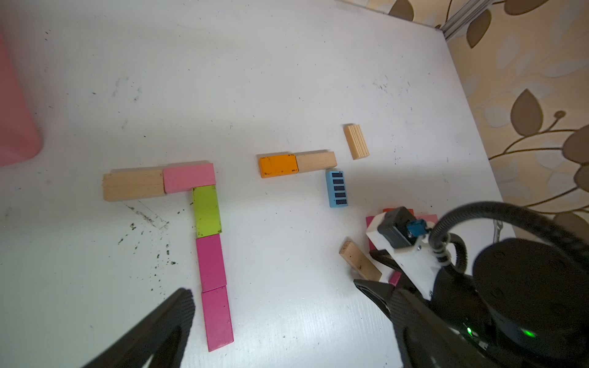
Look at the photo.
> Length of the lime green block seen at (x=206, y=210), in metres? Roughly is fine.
In real life, the lime green block seen at (x=206, y=210) is about 0.06 metres long.
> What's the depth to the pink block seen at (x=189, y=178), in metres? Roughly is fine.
The estimated depth of the pink block seen at (x=189, y=178) from the camera is 0.26 metres.
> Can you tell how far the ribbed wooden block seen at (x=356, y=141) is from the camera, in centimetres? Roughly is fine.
From where the picture was taken, the ribbed wooden block seen at (x=356, y=141) is about 38 centimetres away.
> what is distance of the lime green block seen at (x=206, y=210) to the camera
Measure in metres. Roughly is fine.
The distance from the camera to the lime green block seen at (x=206, y=210) is 0.26 metres.
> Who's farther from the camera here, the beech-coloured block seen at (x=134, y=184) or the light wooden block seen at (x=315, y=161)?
Of the beech-coloured block seen at (x=134, y=184) and the light wooden block seen at (x=315, y=161), the one farther from the camera is the light wooden block.
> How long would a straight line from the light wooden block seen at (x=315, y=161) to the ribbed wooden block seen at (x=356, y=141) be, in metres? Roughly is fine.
Measured in 3D, the distance from the light wooden block seen at (x=315, y=161) to the ribbed wooden block seen at (x=356, y=141) is 0.10 metres.
